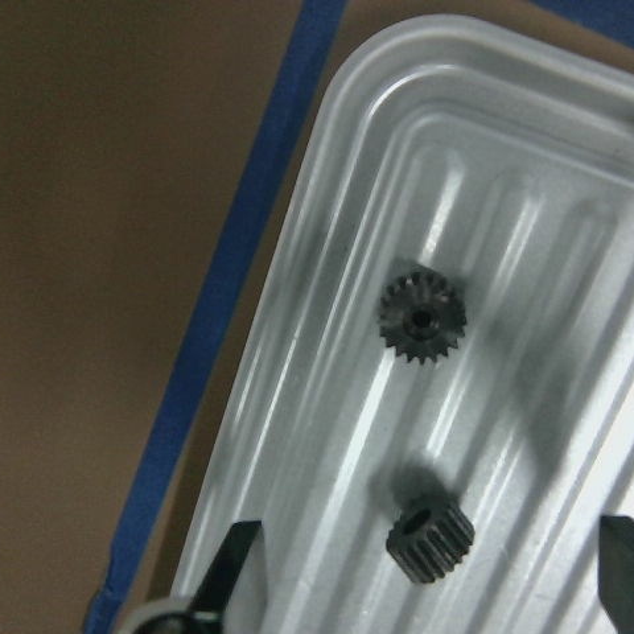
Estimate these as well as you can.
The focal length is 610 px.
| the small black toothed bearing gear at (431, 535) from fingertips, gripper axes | Right: 0 mm, up: 3 mm, back: 5 mm. |
